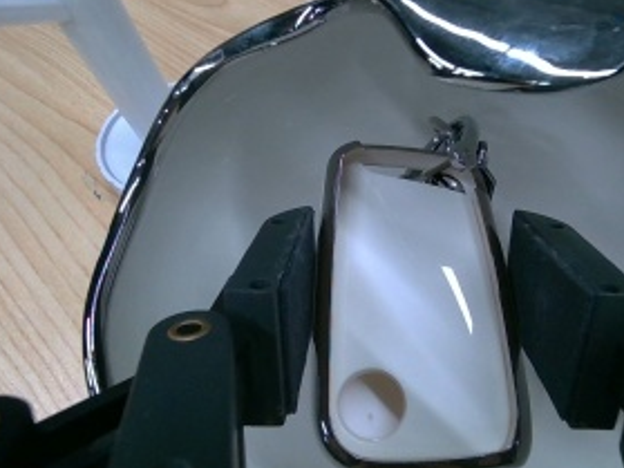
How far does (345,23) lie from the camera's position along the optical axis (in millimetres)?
89

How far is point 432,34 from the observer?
0.243 feet

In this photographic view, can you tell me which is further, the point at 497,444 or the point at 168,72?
the point at 168,72

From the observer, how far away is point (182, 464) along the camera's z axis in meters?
0.049

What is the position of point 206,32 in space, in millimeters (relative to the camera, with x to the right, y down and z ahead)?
(-52, -102, 254)

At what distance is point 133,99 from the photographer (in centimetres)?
17.9

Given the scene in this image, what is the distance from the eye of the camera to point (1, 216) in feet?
0.728

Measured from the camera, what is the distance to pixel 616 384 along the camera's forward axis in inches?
2.76

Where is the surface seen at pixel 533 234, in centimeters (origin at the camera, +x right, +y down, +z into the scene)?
(4.2, 0.0, 8.8)

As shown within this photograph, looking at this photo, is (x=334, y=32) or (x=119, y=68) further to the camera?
(x=119, y=68)

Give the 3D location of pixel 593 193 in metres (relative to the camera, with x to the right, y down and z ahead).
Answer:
(0.071, -0.010, 0.115)

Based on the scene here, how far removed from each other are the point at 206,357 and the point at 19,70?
0.839 feet

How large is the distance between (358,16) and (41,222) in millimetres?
180

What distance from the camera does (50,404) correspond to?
0.593 feet

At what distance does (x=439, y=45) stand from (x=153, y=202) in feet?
0.211

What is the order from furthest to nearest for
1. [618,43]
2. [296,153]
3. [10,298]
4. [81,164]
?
1. [81,164]
2. [10,298]
3. [296,153]
4. [618,43]

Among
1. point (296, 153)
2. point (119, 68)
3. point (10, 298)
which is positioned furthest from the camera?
point (10, 298)

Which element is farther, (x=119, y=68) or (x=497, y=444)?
(x=119, y=68)

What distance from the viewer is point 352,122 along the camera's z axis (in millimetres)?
116

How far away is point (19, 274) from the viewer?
8.17 inches

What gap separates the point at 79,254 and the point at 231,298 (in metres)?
0.154

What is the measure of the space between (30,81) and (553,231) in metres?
0.260
